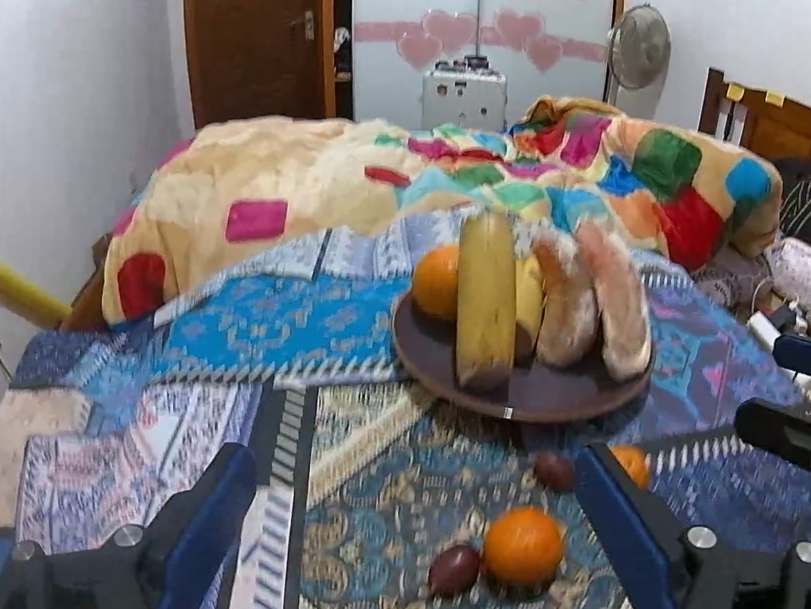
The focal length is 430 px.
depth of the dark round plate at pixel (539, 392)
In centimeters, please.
Roughly 26.4 centimeters.

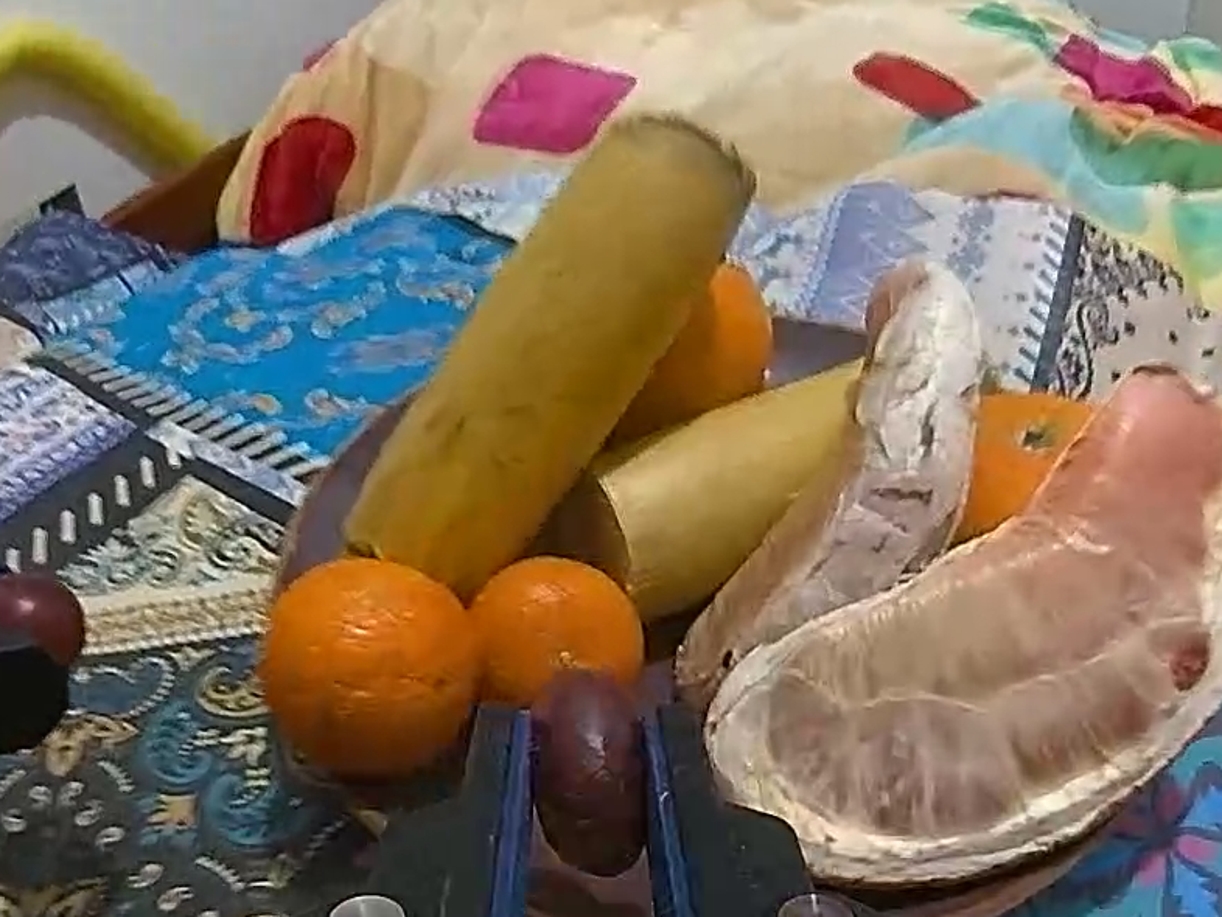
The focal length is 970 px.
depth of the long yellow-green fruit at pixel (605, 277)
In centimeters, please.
Roughly 16.9 centimeters.

